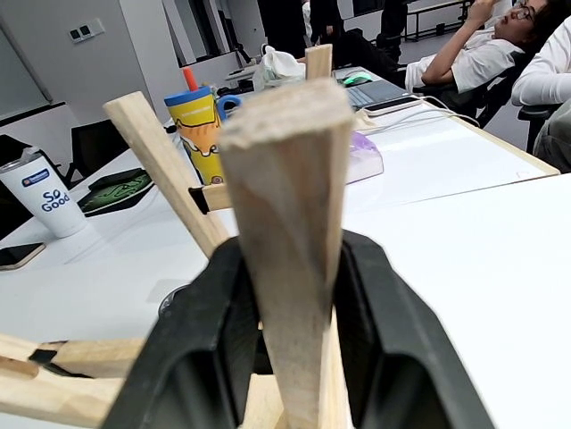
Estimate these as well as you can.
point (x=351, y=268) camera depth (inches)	2.6
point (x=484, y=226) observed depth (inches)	13.0
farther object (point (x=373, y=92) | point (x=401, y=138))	point (x=373, y=92)
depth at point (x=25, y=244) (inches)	24.6
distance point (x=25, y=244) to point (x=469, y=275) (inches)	34.3
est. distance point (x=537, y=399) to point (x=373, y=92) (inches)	39.0
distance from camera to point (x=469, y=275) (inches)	11.0
